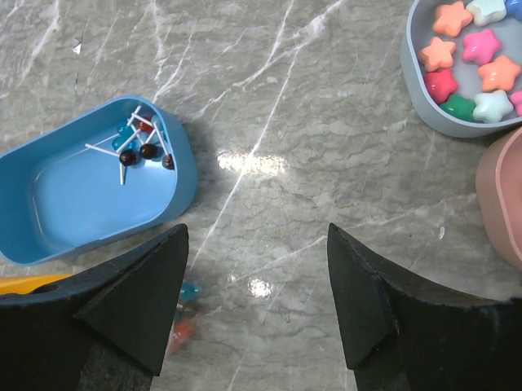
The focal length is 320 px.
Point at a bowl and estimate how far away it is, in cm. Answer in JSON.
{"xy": [495, 173], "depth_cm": 18.3}
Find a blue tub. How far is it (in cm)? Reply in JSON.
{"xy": [66, 205], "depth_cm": 30.5}
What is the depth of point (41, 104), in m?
0.322
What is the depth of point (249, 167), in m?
0.266
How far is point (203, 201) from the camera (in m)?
0.275
